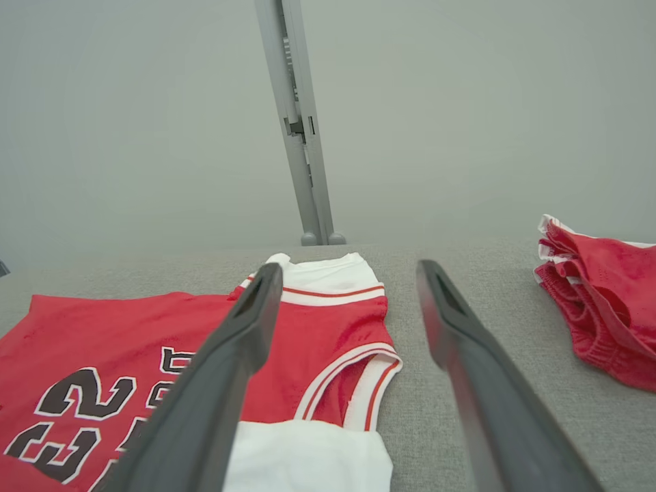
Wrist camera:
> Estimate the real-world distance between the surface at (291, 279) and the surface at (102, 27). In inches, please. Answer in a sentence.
Going straight from the surface at (291, 279) to the surface at (102, 27) covers 27.6 in.
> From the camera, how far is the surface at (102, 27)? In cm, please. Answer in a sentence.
The surface at (102, 27) sits 66.6 cm from the camera.
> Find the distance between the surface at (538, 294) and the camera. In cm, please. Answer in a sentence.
The surface at (538, 294) has a depth from the camera of 31.7 cm.
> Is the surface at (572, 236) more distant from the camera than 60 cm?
No.
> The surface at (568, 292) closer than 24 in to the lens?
Yes.
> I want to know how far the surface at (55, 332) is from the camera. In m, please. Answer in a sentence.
The surface at (55, 332) sits 0.365 m from the camera.
